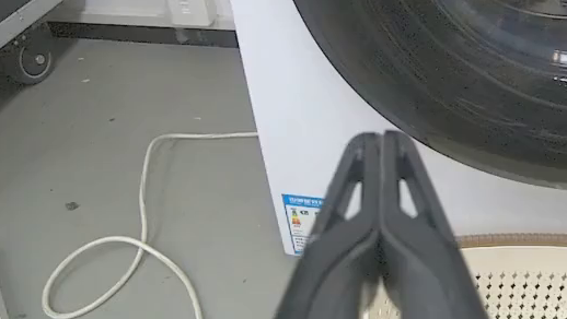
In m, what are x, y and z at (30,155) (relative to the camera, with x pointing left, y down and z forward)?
(0.438, -0.010, 1.037)

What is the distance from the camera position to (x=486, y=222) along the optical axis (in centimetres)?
55.9

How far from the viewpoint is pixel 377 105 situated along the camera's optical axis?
459 mm

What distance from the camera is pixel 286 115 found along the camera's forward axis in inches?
21.58

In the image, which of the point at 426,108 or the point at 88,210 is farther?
the point at 88,210

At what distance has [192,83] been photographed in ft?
3.717

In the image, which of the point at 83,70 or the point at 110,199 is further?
the point at 83,70

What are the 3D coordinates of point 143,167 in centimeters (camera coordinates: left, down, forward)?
(22.6, 1.2, 95.2)

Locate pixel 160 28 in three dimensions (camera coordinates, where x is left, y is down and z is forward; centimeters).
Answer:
(27.6, -30.0, 127.4)

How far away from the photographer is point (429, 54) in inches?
16.56

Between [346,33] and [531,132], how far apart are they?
0.577 ft

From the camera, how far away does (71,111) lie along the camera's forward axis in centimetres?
113.0

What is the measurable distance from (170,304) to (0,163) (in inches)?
19.66

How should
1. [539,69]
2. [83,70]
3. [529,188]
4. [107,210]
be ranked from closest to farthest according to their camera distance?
1. [539,69]
2. [529,188]
3. [107,210]
4. [83,70]

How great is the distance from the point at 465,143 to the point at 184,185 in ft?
1.795

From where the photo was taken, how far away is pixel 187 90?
111.5 cm

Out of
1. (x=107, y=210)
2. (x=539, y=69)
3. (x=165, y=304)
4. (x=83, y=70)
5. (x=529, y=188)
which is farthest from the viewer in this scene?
(x=83, y=70)

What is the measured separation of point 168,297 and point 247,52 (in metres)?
0.373

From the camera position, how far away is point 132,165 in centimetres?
96.2

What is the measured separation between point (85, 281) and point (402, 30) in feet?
1.890

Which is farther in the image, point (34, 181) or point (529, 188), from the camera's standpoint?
point (34, 181)

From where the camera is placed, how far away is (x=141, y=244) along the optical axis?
2.624 ft

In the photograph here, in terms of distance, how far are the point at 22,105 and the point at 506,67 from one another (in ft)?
3.406
